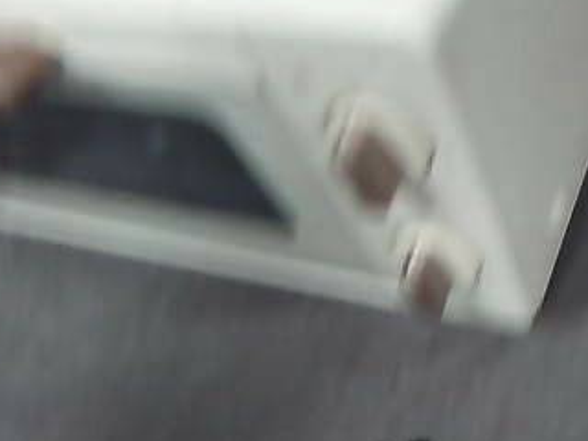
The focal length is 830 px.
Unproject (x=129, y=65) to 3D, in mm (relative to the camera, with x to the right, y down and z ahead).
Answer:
(-53, -51, 287)

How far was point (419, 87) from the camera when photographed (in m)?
0.227

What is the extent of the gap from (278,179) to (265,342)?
0.141 m

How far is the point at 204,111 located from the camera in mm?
292

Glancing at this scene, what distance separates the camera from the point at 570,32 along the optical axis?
0.315 metres

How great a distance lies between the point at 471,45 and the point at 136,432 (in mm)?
283

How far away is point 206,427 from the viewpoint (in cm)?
41.4

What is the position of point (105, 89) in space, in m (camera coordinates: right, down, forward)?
(-0.066, -0.046, 0.308)

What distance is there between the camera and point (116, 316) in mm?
479

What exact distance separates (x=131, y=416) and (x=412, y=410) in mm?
150

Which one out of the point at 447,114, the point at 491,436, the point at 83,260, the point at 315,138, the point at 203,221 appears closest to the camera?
the point at 447,114

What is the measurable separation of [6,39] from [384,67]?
145 millimetres

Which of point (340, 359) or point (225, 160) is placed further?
point (340, 359)

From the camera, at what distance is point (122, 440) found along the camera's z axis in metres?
0.428

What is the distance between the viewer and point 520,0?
0.848 feet

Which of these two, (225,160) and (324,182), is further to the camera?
(225,160)

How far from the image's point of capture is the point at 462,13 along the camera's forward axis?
0.221 meters

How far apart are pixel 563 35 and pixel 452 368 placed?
15.9cm

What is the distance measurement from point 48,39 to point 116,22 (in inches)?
1.41

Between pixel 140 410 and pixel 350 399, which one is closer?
pixel 350 399

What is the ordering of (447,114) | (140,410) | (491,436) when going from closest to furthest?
(447,114), (491,436), (140,410)

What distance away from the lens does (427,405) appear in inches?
14.75

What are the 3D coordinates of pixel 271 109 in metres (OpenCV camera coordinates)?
(-0.007, -0.036, 0.271)
